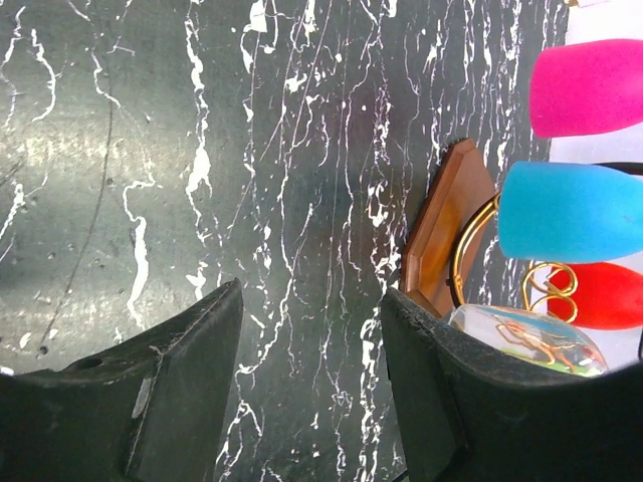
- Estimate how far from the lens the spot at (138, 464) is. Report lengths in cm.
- 6.9 centimetres
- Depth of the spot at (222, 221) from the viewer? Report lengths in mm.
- 259 millimetres
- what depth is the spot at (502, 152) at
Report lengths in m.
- 0.573 metres
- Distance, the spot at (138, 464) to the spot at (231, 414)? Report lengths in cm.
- 23.5 centimetres
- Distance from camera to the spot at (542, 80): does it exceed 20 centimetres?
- Yes
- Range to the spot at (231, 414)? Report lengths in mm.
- 285 millimetres
